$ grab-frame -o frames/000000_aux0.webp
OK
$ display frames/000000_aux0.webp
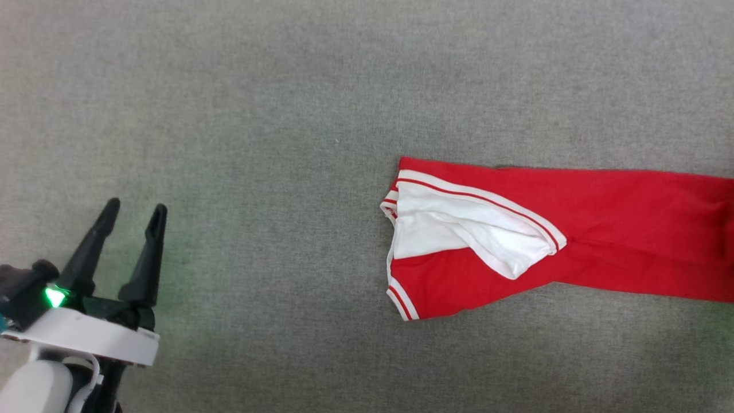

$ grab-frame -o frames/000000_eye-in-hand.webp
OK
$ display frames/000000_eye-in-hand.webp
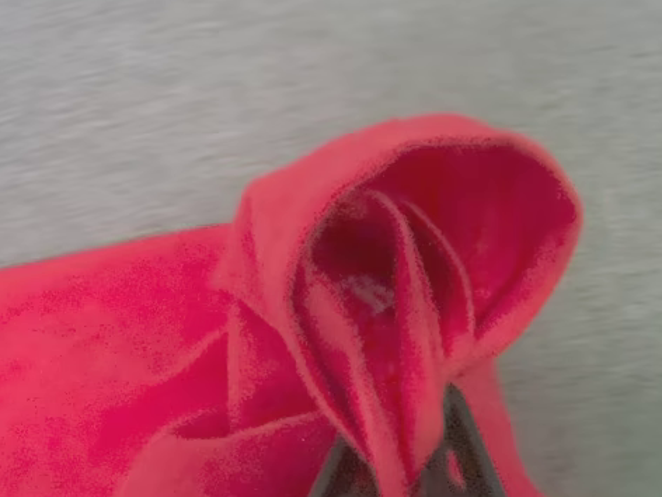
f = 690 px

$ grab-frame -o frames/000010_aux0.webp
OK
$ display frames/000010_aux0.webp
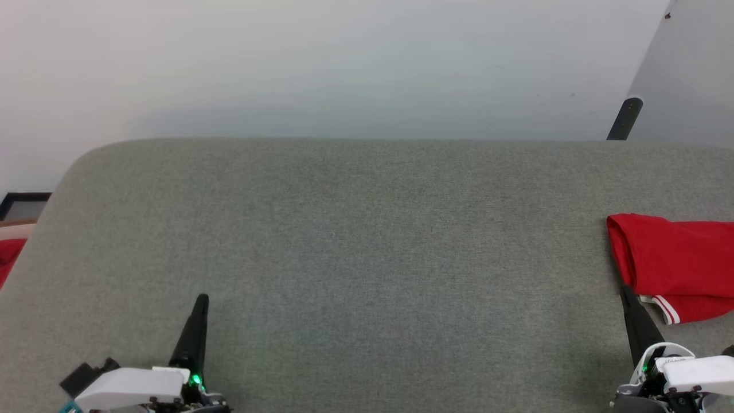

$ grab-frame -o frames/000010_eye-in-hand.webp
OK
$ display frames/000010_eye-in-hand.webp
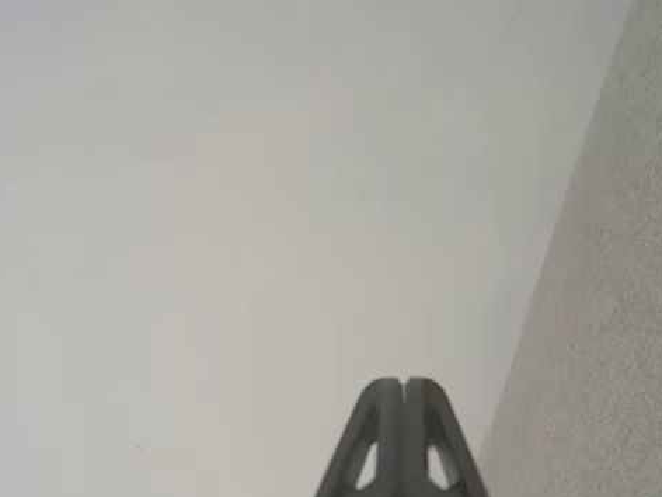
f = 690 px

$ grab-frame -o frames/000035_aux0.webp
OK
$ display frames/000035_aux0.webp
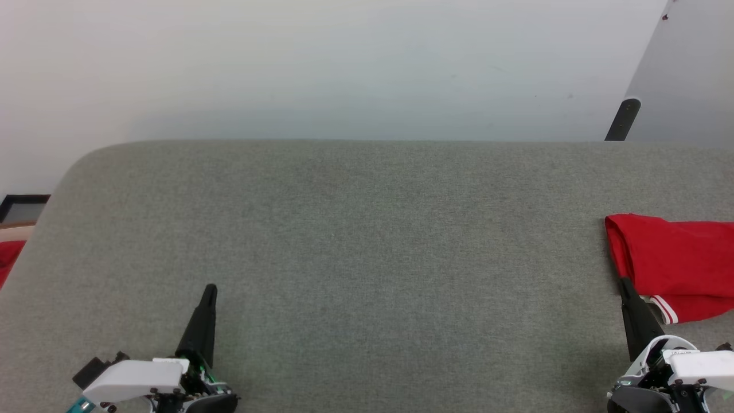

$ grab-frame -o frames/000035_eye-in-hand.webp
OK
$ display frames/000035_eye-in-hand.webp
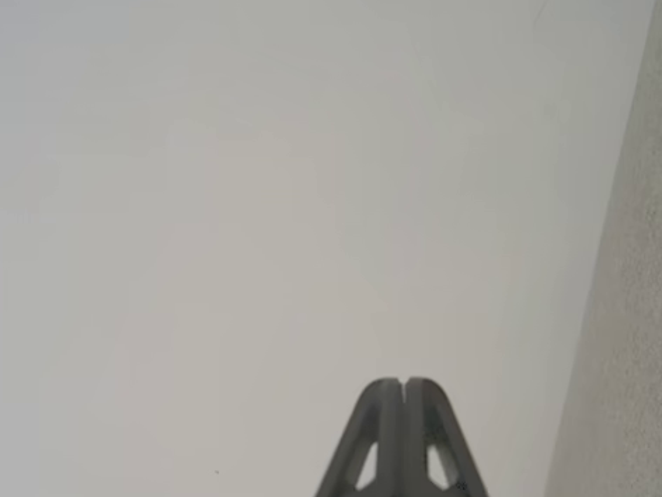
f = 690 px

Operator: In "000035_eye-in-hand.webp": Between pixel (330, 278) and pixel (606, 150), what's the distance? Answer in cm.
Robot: 27.7 centimetres
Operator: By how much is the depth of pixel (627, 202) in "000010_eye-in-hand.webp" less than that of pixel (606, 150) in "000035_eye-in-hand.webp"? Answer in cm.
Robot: 29.7 centimetres
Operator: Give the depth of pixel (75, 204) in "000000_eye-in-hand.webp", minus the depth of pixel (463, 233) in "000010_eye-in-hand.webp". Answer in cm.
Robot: -44.6 centimetres
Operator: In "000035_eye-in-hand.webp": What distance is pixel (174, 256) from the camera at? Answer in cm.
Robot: 66.5 centimetres
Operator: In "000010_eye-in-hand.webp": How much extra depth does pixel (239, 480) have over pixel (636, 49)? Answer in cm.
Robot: 46.8 centimetres
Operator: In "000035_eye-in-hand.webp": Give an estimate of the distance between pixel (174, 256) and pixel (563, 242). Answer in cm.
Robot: 36.3 centimetres
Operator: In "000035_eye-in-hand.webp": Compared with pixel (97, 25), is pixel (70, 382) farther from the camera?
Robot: yes
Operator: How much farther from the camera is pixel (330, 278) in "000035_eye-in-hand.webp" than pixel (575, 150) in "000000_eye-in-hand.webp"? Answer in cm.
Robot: 48.9 centimetres
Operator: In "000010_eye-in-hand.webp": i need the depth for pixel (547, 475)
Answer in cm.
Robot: 34.1 centimetres
